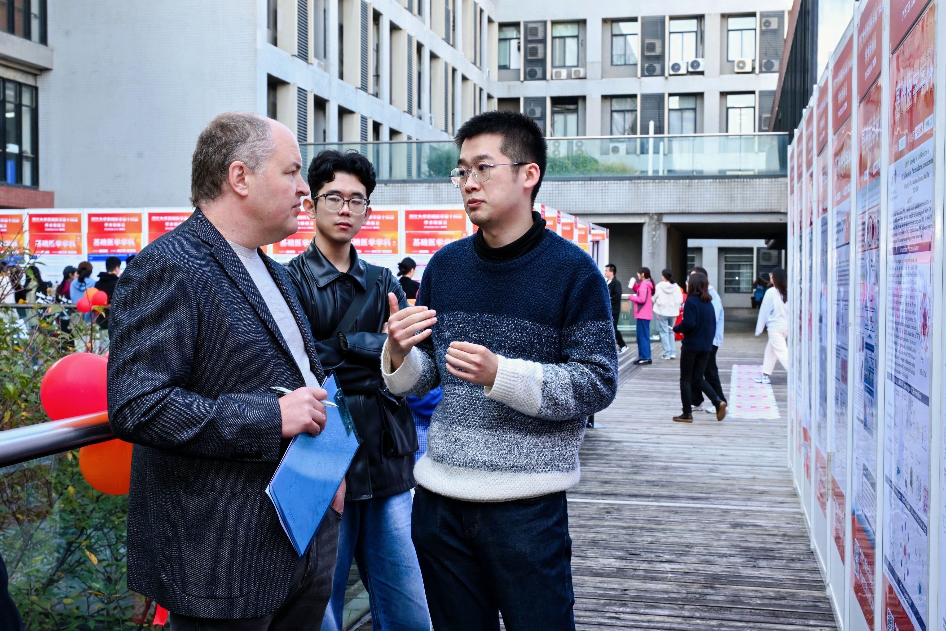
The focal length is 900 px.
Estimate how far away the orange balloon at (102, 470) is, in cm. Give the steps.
Endpoints: (115, 438), (115, 495)
Real size ≈ 16.8 cm
Apparent size = 495 - 438 = 57 px
Distance = focal length × real size / apparent size = 900 × 16.8 / 57 = 265.3 cm
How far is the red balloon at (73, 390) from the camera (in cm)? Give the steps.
Endpoints: (74, 353), (74, 416)
Real size ≈ 19.5 cm
Apparent size = 416 - 353 = 63 px
Distance = focal length × real size / apparent size = 900 × 19.5 / 63 = 278.6 cm
